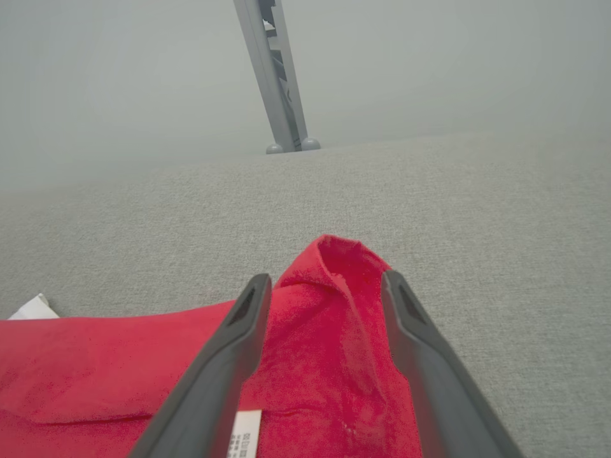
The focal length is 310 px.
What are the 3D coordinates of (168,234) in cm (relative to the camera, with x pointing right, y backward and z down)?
(-12.0, -28.1, 0.5)

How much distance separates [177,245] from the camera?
0.267 meters

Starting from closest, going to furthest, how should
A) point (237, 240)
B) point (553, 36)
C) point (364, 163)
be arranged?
point (237, 240), point (364, 163), point (553, 36)

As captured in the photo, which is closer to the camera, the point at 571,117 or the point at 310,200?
the point at 310,200

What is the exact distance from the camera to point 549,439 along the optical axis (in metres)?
0.129

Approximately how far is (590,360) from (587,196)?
0.146m

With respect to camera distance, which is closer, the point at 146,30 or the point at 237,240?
the point at 237,240

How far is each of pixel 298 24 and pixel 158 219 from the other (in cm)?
40.7

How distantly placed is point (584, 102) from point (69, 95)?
0.983 m

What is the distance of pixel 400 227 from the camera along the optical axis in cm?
23.6

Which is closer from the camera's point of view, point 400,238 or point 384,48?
point 400,238

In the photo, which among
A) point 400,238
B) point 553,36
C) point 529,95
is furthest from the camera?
point 529,95

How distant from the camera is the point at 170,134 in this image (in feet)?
2.209

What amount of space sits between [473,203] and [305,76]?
0.434 m

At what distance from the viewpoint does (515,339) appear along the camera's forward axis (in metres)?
0.161

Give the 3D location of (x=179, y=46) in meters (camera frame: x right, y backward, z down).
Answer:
(-0.218, -0.547, -0.317)

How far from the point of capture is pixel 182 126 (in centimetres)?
65.7

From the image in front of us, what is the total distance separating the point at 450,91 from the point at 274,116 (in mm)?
333

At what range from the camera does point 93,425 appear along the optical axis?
0.491 feet

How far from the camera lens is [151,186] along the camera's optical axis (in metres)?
0.365

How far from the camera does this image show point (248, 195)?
30.9 centimetres

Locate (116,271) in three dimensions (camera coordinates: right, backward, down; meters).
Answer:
(-0.151, -0.256, 0.034)

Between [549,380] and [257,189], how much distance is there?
26.4cm
